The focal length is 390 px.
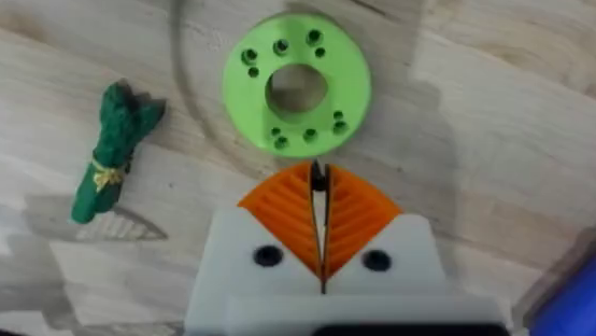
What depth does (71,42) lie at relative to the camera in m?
0.24

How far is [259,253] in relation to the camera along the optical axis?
0.15 meters

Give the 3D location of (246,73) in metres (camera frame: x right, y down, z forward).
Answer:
(-0.029, -0.054, 0.226)

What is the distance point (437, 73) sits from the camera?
0.795 ft

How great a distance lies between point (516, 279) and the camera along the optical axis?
0.32 meters

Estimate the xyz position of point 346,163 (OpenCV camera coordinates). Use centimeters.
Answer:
(3.5, -0.4, 27.6)

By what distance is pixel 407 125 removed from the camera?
10.25 inches

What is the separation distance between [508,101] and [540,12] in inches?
2.19

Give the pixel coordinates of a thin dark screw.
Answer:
[317, 177]

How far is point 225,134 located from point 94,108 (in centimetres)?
8.7

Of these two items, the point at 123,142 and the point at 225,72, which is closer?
the point at 225,72

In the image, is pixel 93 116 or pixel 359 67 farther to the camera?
pixel 93 116

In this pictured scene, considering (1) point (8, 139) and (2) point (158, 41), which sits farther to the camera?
(1) point (8, 139)

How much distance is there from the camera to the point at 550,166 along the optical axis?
27.1 cm

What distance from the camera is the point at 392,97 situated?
0.824 feet

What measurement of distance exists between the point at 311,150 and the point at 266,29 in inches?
3.08

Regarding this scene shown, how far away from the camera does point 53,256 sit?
331mm

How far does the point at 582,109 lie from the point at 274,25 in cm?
20.6
